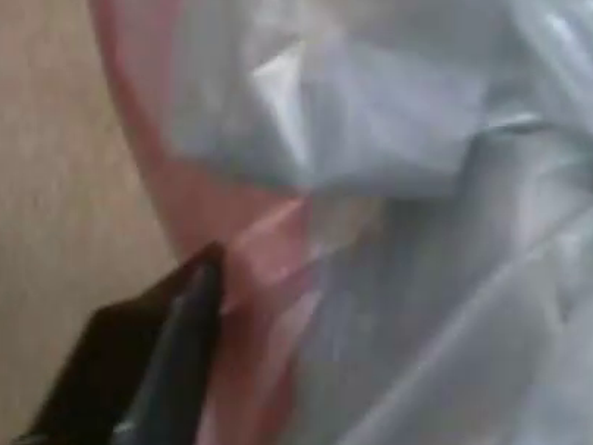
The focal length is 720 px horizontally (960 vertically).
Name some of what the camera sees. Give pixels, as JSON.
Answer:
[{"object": "garbage bag", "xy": [524, 235]}]

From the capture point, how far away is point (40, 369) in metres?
0.324

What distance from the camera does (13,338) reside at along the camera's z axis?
324 millimetres

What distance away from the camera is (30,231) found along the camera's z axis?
341mm

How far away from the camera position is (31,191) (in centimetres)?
34.6

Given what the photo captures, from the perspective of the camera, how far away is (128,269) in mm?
349
